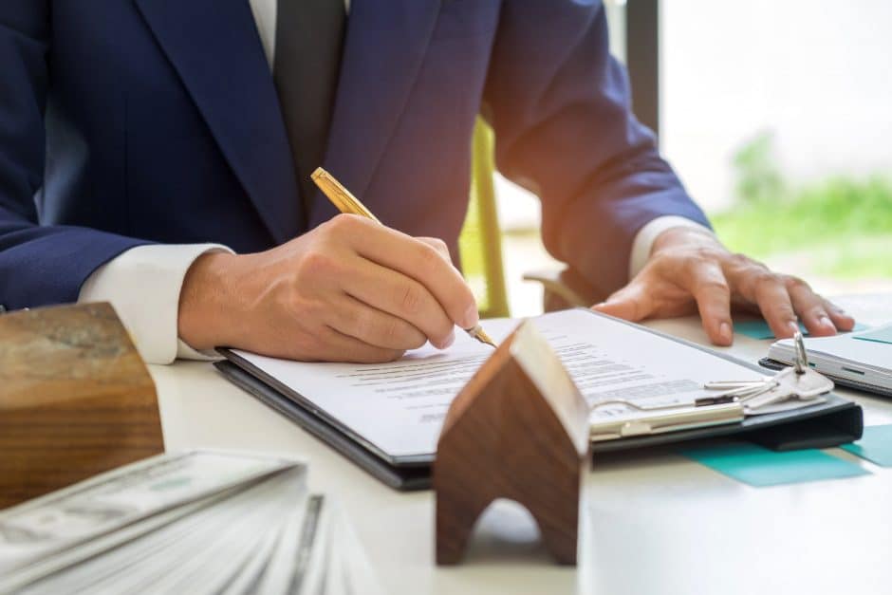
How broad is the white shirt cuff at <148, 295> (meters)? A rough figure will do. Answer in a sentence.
The breadth of the white shirt cuff at <148, 295> is about 0.06 m.
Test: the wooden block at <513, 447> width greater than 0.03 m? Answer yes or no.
yes
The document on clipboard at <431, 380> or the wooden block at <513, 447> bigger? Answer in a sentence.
Taking the document on clipboard at <431, 380> and the wooden block at <513, 447> at their real sizes, the bigger is the document on clipboard.
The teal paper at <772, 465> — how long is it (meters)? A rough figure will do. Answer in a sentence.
In the real world, the longest dimension of the teal paper at <772, 465> is about 0.08 m.
